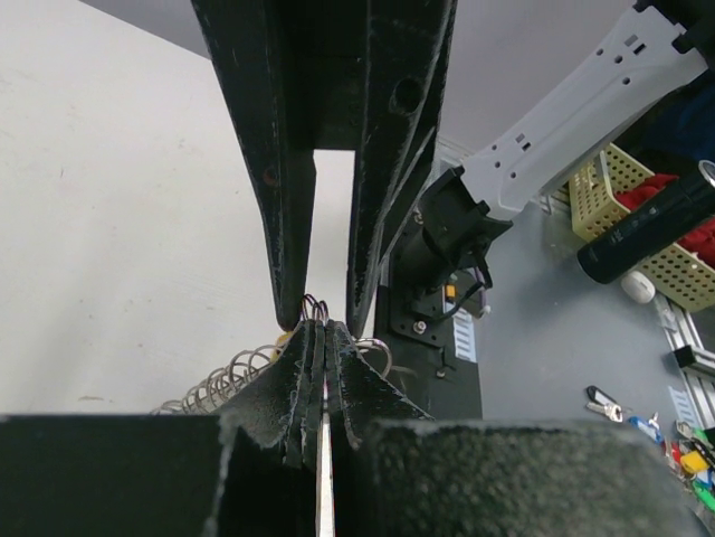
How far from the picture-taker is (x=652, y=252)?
2.357 feet

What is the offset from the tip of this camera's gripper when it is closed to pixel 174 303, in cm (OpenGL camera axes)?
(-15.7, -1.3, -28.3)

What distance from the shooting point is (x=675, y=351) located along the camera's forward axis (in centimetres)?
76.0

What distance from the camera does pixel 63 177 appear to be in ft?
1.480

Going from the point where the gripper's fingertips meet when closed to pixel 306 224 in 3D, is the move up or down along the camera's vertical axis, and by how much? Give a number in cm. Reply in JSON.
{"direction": "up", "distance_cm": 3.5}

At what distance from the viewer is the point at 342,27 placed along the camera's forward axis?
0.139 m

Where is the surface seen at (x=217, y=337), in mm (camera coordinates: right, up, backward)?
(-128, -62, -433)

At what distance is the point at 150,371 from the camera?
38.9 cm

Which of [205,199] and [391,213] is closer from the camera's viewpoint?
[391,213]

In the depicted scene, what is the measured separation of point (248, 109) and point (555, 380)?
568mm

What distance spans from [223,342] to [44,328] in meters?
0.144

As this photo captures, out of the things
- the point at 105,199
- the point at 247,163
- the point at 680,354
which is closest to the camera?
the point at 247,163

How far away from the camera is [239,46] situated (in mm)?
131

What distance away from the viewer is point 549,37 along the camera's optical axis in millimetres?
685

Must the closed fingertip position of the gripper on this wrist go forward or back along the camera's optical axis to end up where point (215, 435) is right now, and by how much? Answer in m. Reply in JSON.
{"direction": "back", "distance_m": 0.116}

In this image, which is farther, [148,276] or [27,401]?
[148,276]

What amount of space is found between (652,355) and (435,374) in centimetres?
40.7

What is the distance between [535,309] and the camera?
0.666 metres

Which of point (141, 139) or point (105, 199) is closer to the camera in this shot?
point (105, 199)

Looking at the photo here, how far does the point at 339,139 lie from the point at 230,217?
0.379 meters

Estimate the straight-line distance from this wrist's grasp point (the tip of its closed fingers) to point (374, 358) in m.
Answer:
0.359

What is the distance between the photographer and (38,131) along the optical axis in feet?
1.535

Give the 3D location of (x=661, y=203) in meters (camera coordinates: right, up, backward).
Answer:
(0.415, 0.089, -0.682)

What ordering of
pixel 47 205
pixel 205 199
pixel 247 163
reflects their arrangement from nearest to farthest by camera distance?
pixel 247 163 → pixel 47 205 → pixel 205 199

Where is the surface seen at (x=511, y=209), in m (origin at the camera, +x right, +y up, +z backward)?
(0.150, 0.057, -0.484)

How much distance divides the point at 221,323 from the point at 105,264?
4.59 inches
